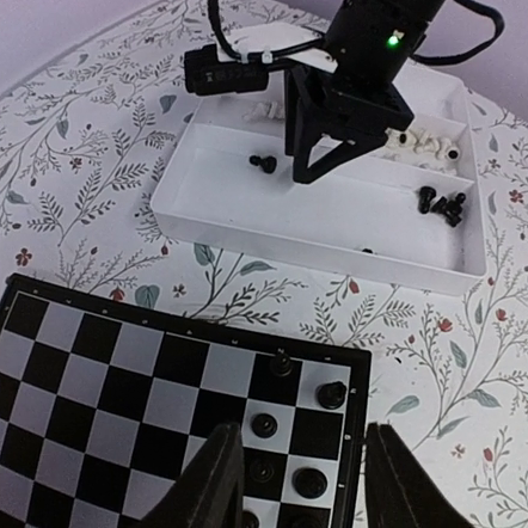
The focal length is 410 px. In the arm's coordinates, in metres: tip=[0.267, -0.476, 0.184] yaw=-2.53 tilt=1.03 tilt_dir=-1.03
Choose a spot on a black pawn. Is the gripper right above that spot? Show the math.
Black pawn: at (311, 483)
Where the gripper would land: (273, 460)
Gap right in the image ≈ 0.023 m
Gap up in the image ≈ -0.015 m
Image right, in the arm's axes = (cos(yaw), sin(yaw)) = (cos(-2.53), sin(-2.53)) = (-0.819, -0.574)
Image up, in the arm's axes = (-sin(yaw), cos(yaw)) = (0.574, -0.819)
Move = gap right × image right + gap up × image up = 0.023 × (-0.819, -0.574) + (-0.015) × (0.574, -0.819) = (-0.027, -0.001) m
Target = tip + move = (0.267, -0.476) + (-0.027, -0.001) = (0.240, -0.477) m
Distance to move = √((-0.027)² + (-0.001)²) = 0.027 m
Lined up (within 0.02 m)? 0.027 ≥ 0.02, so no
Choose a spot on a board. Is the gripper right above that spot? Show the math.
Board: at (96, 397)
Where the gripper would land: (273, 460)
Gap right in the image ≈ -0.119 m
Gap up in the image ≈ 0.029 m
Image right, in the arm's axes = (cos(yaw), sin(yaw)) = (cos(-2.53), sin(-2.53)) = (-0.819, -0.574)
Image up, in the arm's axes = (-sin(yaw), cos(yaw)) = (0.574, -0.819)
Move = gap right × image right + gap up × image up = -0.119 × (-0.819, -0.574) + 0.029 × (0.574, -0.819) = (0.114, 0.045) m
Target = tip + move = (0.267, -0.476) + (0.114, 0.045) = (0.381, -0.431) m
Distance to move = √(0.114² + 0.045²) = 0.123 m
Lined up (within 0.02 m)? 0.123 ≥ 0.02, so no
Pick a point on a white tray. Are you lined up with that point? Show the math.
White tray: at (215, 200)
Where the gripper would land: (273, 460)
Gap right in the image ≈ -0.056 m
Gap up in the image ≈ 0.204 m
Image right, in the arm's axes = (cos(yaw), sin(yaw)) = (cos(-2.53), sin(-2.53)) = (-0.819, -0.574)
Image up, in the arm's axes = (-sin(yaw), cos(yaw)) = (0.574, -0.819)
Move = gap right × image right + gap up × image up = -0.056 × (-0.819, -0.574) + 0.204 × (0.574, -0.819) = (0.163, -0.135) m
Target = tip + move = (0.267, -0.476) + (0.163, -0.135) = (0.430, -0.611) m
Distance to move = √(0.163² + (-0.135)²) = 0.212 m
Lined up (within 0.02 m)? 0.212 ≥ 0.02, so no
